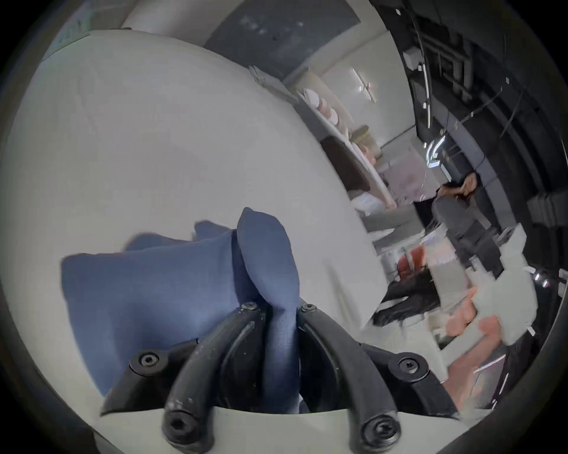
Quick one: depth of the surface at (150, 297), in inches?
3.2 inches

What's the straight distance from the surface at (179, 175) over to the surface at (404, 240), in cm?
174.5 centimeters

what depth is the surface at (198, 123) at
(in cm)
24.1 centimeters

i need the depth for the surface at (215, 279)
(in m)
0.106 meters

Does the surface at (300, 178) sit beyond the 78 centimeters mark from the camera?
no

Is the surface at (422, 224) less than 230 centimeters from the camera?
yes

